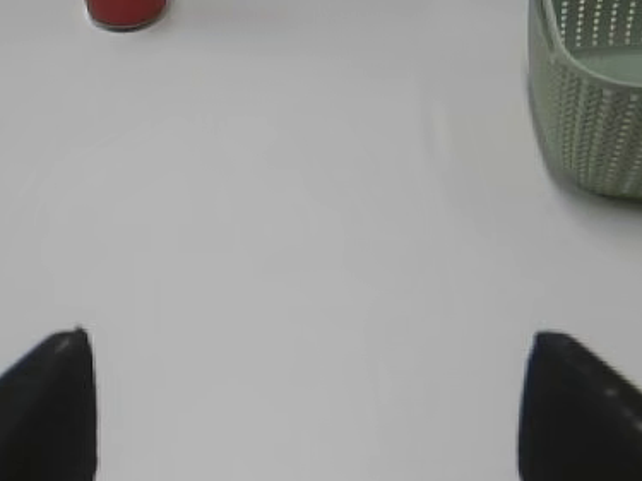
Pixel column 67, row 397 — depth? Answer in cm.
Looks like 10.7 centimetres.
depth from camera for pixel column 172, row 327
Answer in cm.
The camera is 41.3 centimetres from pixel column 172, row 327.
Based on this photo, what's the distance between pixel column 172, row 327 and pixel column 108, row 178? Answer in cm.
Straight line: 11.1 centimetres.
